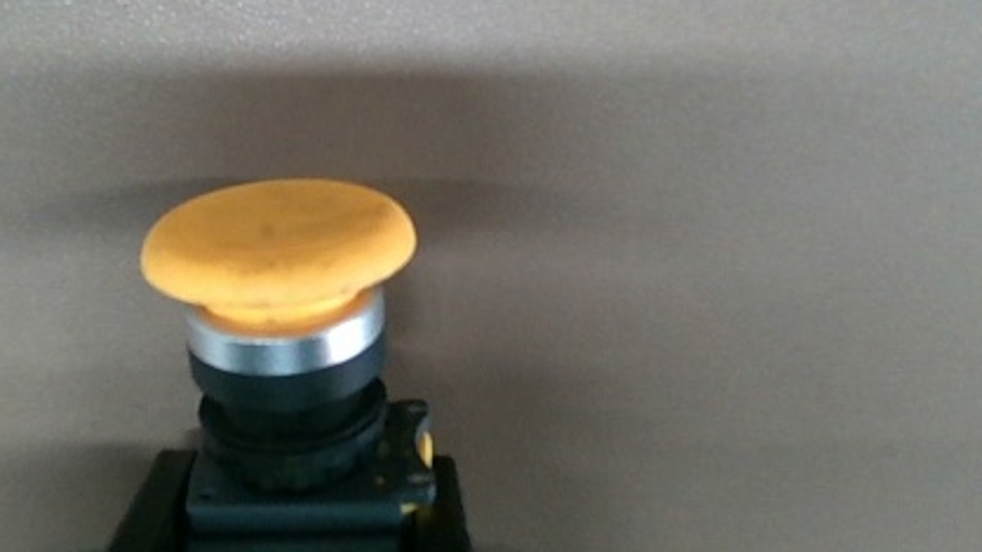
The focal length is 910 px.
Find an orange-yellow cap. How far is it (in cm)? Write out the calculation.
Location: (278, 257)
Edge pixels: (142, 257), (409, 257)
Apparent size = 409 - 142 = 267 px
True size ~ 3.8 cm
Distance = focal length * true size / apparent size = 910 * 3.8 / 267 = 13.0 cm
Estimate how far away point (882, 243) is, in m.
0.16
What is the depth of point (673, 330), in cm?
16.0
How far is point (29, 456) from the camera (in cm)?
16.3
